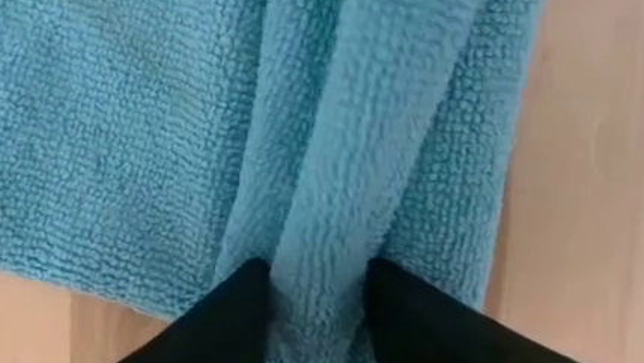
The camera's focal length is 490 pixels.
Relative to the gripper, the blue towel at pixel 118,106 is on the left.
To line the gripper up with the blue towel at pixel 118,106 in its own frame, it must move 37 millimetres up.
